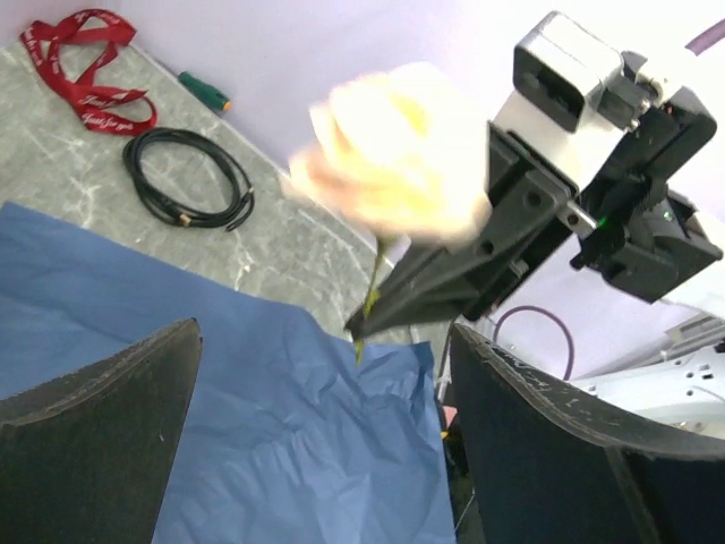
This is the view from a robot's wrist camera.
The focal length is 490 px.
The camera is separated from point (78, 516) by 8.0 centimeters.
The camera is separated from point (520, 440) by 9.0 centimeters.
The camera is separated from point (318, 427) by 53.9 centimeters.
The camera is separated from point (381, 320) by 25.7 centimeters.
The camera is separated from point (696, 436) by 7.2 centimeters.
